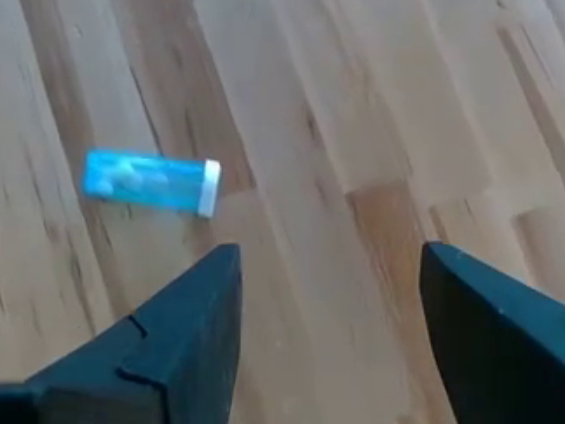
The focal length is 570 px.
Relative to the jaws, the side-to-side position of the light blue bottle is 7.6 cm left.
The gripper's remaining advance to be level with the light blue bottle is 15.8 cm.
